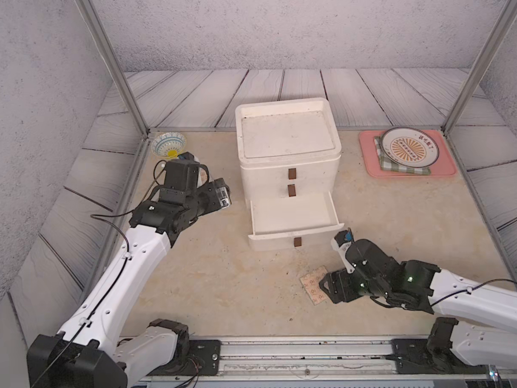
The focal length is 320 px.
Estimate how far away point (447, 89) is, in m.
1.144
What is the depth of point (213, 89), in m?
1.141
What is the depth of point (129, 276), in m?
0.461
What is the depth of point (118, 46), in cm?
101.5
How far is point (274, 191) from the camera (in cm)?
92.8
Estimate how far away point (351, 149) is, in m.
1.182
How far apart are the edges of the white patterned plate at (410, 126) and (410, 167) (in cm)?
16.7
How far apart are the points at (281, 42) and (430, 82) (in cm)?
54.2
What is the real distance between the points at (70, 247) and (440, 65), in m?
1.233
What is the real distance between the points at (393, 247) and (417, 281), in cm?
35.8
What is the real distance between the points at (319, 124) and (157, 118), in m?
0.674
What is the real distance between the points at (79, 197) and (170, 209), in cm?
48.6
